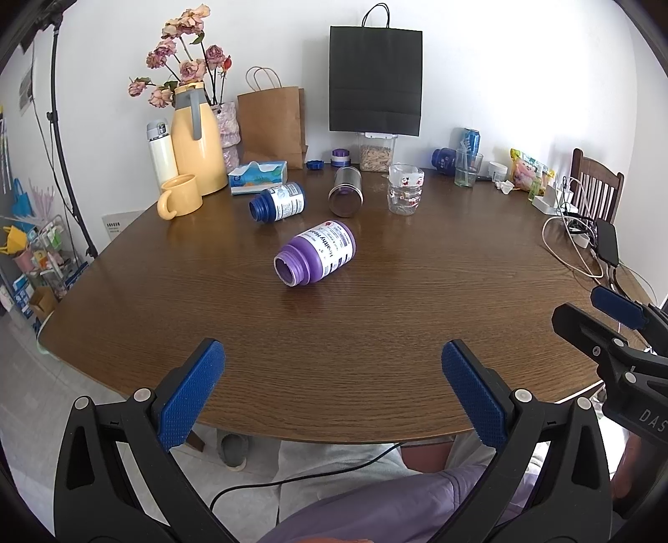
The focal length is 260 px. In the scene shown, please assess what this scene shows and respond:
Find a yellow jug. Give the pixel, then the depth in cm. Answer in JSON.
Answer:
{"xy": [196, 141], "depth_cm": 50.8}

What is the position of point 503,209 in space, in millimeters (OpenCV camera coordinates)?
(447, -149, 552)

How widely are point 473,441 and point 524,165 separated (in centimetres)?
84.5

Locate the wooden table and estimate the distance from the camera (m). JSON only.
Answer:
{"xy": [375, 317], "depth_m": 0.291}

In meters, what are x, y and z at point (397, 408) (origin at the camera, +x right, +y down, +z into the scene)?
(0.059, 0.128, 0.202)

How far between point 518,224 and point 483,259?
0.781ft

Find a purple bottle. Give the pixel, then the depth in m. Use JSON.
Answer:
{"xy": [317, 252], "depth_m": 0.301}

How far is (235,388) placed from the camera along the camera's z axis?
21.7cm

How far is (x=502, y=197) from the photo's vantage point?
0.62 meters

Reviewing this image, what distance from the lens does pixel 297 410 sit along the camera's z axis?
0.20 metres

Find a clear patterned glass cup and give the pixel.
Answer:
[405, 189]

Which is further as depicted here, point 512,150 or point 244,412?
point 512,150

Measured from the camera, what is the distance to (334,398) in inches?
8.40

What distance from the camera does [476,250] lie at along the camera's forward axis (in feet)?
1.31

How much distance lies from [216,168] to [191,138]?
0.370 ft

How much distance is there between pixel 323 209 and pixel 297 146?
0.33 m

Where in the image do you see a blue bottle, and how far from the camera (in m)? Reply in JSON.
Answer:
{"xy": [278, 203], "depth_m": 0.435}

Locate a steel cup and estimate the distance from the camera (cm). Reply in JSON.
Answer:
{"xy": [346, 192], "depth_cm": 45.2}

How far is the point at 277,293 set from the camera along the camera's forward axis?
0.32 metres

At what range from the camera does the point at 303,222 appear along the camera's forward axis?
0.47m

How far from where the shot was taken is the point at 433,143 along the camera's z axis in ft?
2.42

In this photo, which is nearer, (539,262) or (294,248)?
(294,248)

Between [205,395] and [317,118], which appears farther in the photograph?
[317,118]
